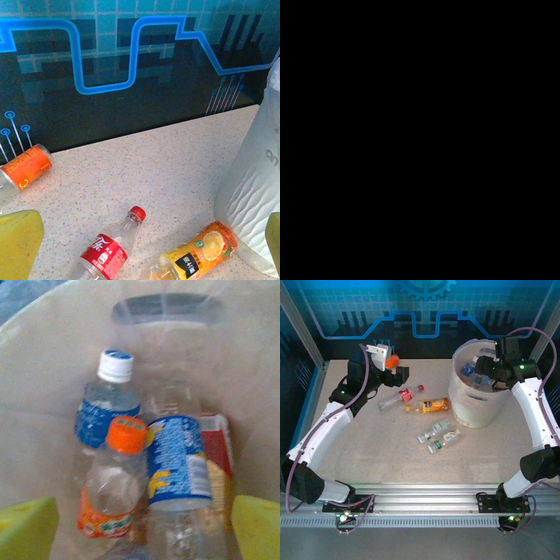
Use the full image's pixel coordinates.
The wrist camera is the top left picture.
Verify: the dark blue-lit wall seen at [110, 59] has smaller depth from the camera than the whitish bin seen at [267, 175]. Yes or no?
No
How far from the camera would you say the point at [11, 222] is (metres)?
Roughly 0.080 metres
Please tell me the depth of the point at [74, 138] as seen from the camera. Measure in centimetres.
Roughly 55.0 centimetres
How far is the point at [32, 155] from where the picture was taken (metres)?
Roughly 0.457 metres
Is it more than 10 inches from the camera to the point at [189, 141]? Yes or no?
Yes
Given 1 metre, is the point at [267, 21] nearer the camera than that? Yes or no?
Yes
